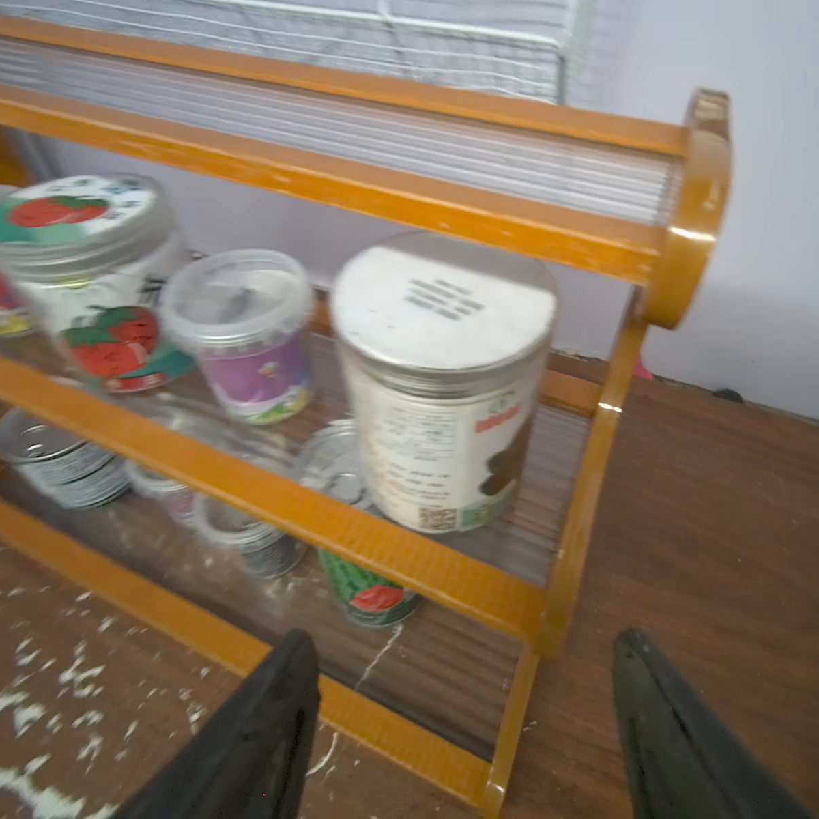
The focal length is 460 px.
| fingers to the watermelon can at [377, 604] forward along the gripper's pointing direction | 14 cm |
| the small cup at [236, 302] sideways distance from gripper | 11 cm left |
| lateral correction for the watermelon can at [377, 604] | left |
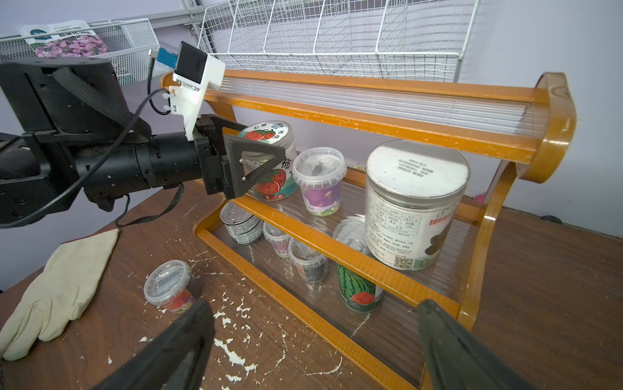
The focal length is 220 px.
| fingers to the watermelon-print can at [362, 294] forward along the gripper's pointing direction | 15 cm |
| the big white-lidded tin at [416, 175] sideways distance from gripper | 9 cm right |
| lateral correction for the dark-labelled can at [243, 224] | left |
